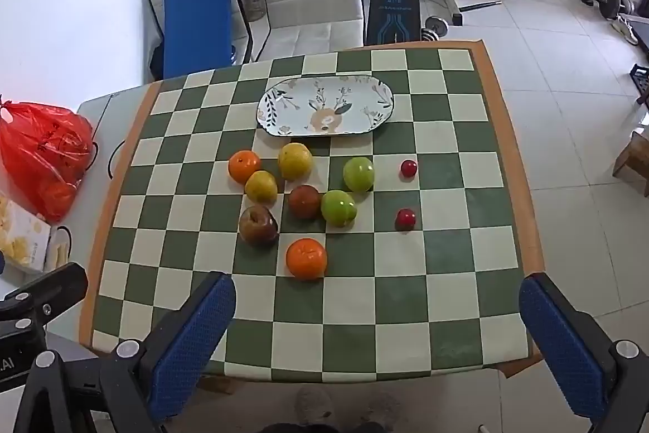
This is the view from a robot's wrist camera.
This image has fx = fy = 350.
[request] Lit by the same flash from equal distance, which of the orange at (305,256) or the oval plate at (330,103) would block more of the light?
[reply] the oval plate
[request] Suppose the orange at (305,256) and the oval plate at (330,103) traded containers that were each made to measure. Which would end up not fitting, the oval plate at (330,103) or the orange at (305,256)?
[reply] the oval plate
